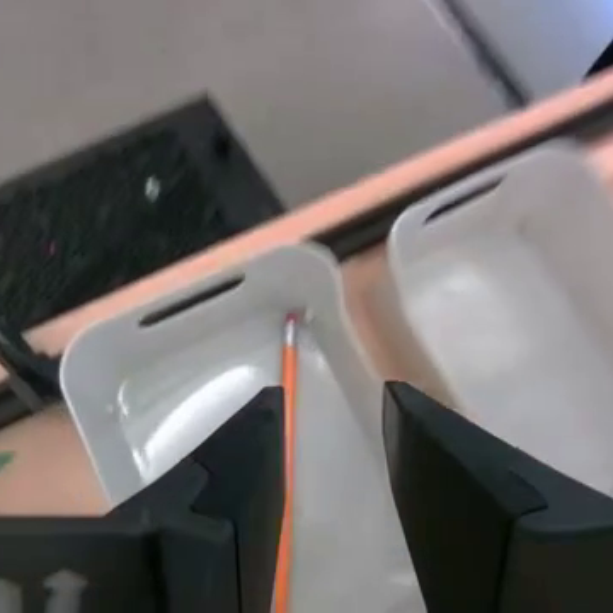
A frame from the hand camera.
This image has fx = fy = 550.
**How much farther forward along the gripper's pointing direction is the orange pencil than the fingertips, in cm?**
21.8 centimetres

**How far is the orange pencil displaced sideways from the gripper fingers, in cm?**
left by 0.4 centimetres

